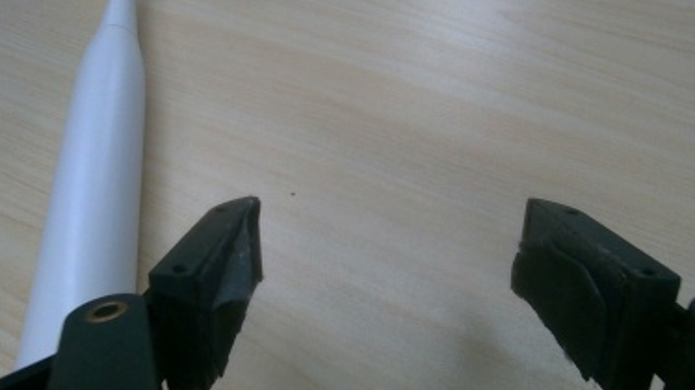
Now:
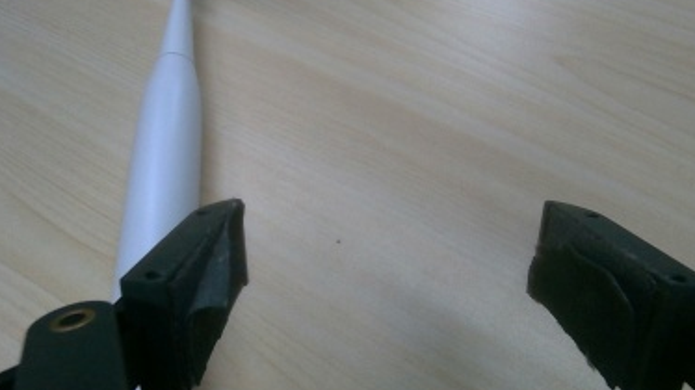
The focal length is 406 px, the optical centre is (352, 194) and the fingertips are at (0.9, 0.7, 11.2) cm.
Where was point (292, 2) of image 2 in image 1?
out of view
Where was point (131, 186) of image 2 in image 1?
[63, 158]
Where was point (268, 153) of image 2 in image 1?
[217, 117]
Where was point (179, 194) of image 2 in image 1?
[120, 163]
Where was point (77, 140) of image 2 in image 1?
[13, 122]
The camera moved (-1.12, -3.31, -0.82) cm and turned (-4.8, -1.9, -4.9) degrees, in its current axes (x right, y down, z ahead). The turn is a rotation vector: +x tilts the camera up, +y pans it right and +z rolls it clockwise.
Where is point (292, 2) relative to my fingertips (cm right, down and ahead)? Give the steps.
Match in image 1: out of view, so can't triangulate
Depth ~ 21.6 cm
Right of the camera = (x - centre x) * depth / focal length = (292 - 352) * 21.6 / 406 = -3.2 cm
Down from the camera = (y - centre y) * depth / focal length = (2 - 194) * 21.6 / 406 = -10.2 cm
Offset = (right, down, depth) - fingertips = (-3.2, -10.2, 21.6) - (0.9, 0.7, 11.2) = (-4.1, -10.9, 10.4) cm
Between the fingers? no
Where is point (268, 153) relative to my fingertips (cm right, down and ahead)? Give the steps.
Match in image 1: (217, 117)
Lens distortion: small
With the camera's turn undone = (217, 117) rotated by (4.8, 1.9, 4.9) degrees = (238, 71)
Disparity in y = 71 - 153 = -82 px
Pixels from centre = 71 - 194 = -123 px
Depth = (focal length * move down - pixels from centre * move ahead) / disparity = (406 * (-3.31) - (-123) * (-0.82)) / (-82) = (-1343.86 - 100.86) / (-82) = -1444.72 / (-82) = 17.6 cm
Right of the camera = (x - centre x) * depth / focal length = (268 - 352) * 17.6 / 406 = -3.6 cm
Down from the camera = (y - centre y) * depth / focal length = (153 - 194) * 17.6 / 406 = -1.8 cm
Offset = (right, down, depth) - fingertips = (-3.6, -1.8, 17.6) - (0.9, 0.7, 11.2) = (-4.5, -2.5, 6.4) cm
Between the fingers? no
